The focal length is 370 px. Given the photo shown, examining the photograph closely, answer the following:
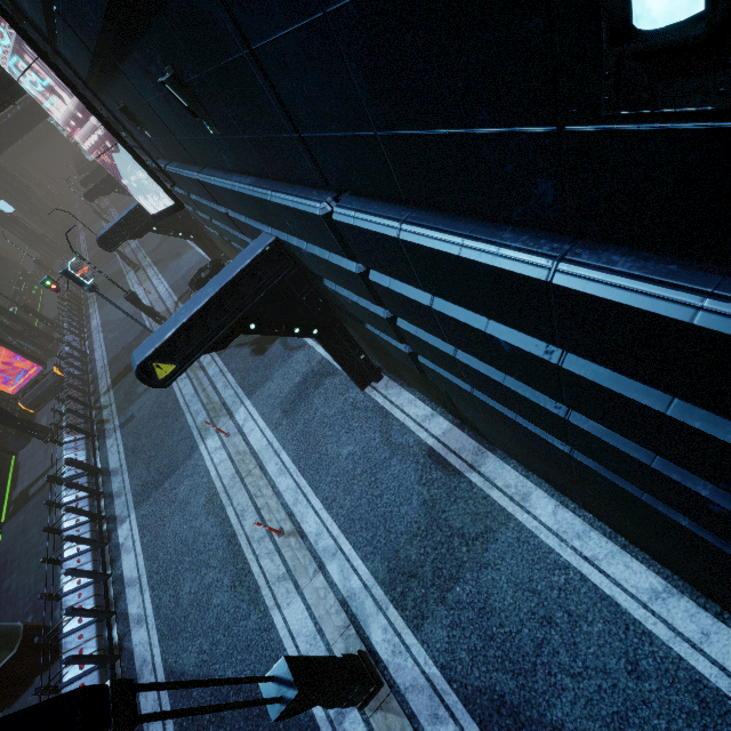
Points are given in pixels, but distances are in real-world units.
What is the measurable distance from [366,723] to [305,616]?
6.83 ft

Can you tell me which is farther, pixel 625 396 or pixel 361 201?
pixel 361 201

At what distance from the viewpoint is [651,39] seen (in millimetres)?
1226

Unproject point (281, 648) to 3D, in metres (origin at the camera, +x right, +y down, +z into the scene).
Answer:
(-1.71, 5.75, 7.43)

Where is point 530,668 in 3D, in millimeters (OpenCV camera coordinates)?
(2538, 4664, 5621)

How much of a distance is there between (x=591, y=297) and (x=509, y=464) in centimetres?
607

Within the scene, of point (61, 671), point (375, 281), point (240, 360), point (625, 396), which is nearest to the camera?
point (625, 396)

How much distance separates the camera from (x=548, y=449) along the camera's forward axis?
15.4ft

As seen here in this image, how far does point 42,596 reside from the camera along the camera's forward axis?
970 cm

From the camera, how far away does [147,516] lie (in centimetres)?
1145

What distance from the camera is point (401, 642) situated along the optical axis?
6566mm

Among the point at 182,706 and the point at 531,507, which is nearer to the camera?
the point at 531,507

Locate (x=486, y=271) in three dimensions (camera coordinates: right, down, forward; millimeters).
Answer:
(893, -698, 2709)

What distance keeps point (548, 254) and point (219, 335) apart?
243 inches

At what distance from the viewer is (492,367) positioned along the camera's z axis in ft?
13.1

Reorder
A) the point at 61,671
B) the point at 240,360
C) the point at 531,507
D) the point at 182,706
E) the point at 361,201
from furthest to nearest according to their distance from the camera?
1. the point at 240,360
2. the point at 61,671
3. the point at 182,706
4. the point at 531,507
5. the point at 361,201

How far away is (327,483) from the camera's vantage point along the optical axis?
9.16 metres

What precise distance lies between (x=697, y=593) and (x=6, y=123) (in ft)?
199

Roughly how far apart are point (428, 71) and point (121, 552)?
13974mm

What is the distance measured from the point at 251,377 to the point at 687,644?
1225 cm

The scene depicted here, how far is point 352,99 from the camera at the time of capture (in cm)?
270

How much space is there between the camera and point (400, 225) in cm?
329

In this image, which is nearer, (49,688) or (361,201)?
(361,201)
